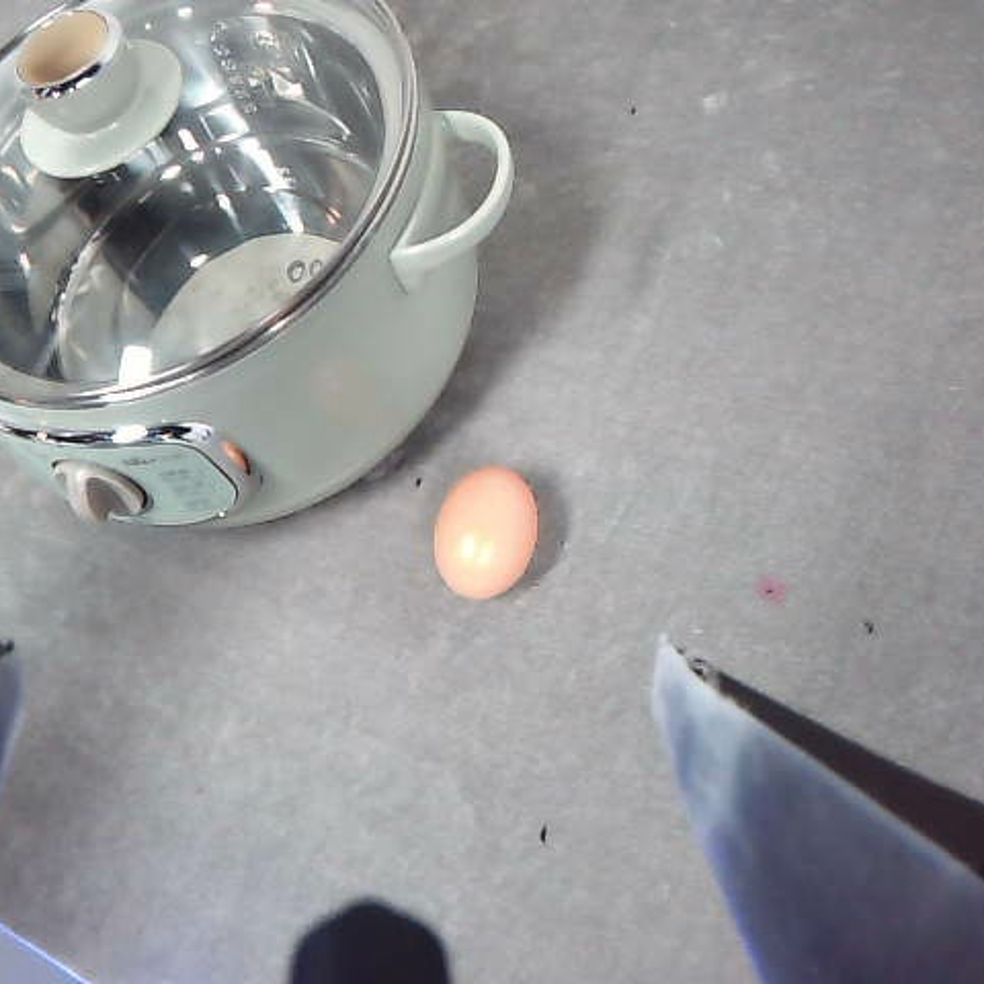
Question: tcp to the lid along the approach axis, how far
Answer: Around 37.8cm

Question: distance gripper fingertips→the egg?
Answer: Around 24.8cm

Question: Depth to the pot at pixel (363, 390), please.
Answer: Around 37.5cm

Question: Which way must you shift to be aligned with the lid: left or right?
Answer: Left

Question: What's the lateral misalignment of the pot relative to the jaws?
Answer: Right by 0.3cm

